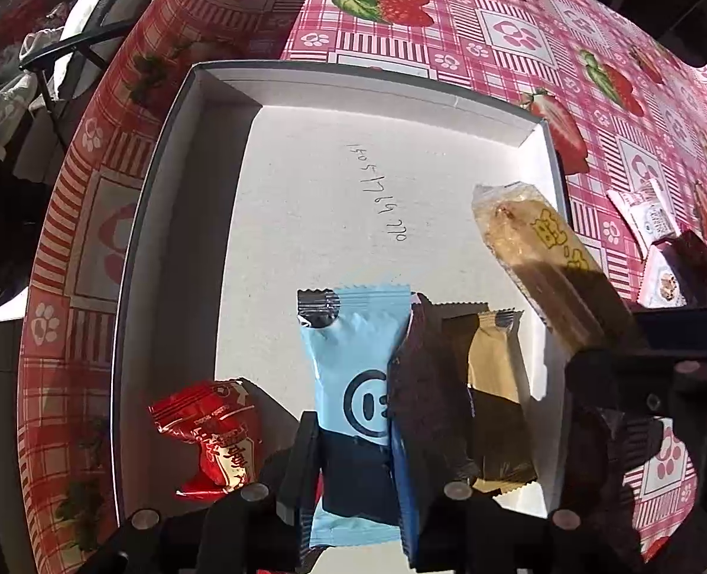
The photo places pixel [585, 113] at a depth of 252 millimeters.
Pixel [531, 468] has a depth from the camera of 162 millimeters.
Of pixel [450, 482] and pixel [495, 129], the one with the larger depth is pixel [495, 129].
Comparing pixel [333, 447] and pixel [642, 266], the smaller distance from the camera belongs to pixel [333, 447].
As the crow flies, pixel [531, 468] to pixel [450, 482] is 126 millimeters.
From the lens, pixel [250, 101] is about 195 millimeters away.
